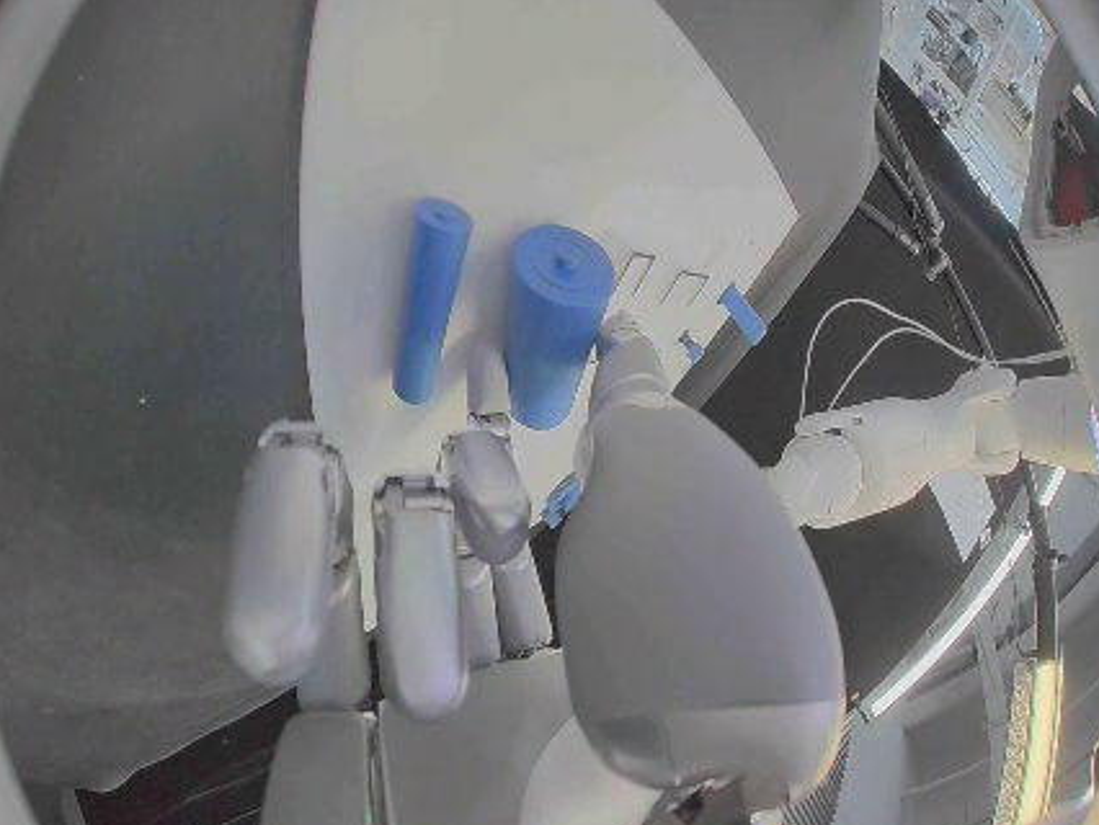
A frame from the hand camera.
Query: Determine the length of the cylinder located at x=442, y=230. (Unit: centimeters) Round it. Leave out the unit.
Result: 5
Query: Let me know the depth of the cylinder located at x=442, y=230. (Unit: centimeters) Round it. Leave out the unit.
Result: 7
